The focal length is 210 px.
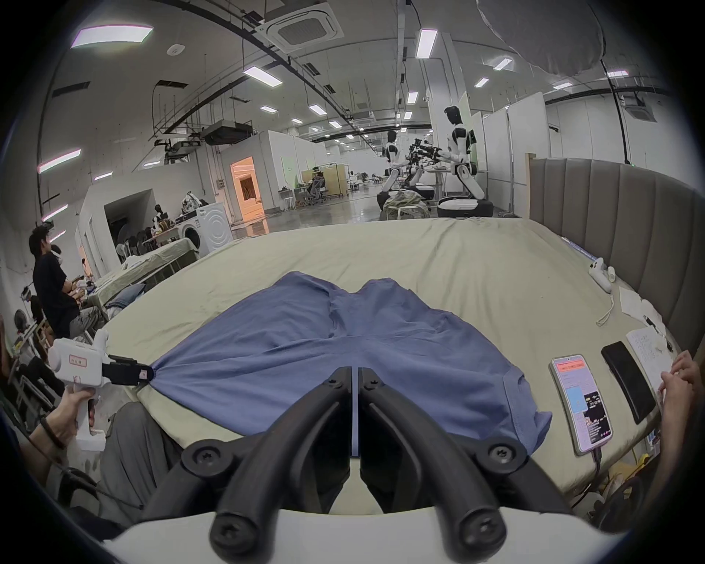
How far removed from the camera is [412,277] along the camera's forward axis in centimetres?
55.2

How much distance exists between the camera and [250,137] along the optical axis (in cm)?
581.1

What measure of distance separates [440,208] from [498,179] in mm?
1812

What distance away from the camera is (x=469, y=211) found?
2.13 metres

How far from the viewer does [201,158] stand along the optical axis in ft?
17.94

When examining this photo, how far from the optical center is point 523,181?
2067mm

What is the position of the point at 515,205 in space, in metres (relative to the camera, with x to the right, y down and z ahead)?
(2.543, -1.196, 2.464)

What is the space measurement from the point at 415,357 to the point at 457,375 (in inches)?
2.78

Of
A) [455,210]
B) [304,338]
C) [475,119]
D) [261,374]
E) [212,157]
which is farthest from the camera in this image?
[212,157]

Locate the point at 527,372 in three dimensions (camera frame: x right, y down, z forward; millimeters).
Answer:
(275, 142, 232)

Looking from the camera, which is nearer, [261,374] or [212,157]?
[261,374]

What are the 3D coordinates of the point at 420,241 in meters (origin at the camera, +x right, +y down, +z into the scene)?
(0.275, -0.167, 0.808)

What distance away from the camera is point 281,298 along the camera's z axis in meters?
0.52

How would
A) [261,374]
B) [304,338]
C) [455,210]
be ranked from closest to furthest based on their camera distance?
[261,374] → [304,338] → [455,210]

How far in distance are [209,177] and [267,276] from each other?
8.06 meters

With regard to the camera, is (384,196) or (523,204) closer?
(523,204)

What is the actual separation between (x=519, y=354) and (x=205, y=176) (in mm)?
8908

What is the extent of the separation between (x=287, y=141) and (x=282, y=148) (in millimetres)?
533

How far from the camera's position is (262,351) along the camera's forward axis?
36.1 cm

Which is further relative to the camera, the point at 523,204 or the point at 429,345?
the point at 523,204

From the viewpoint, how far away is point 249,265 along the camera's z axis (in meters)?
0.86

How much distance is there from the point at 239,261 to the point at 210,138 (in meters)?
7.10

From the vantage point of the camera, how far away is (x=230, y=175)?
652.2cm
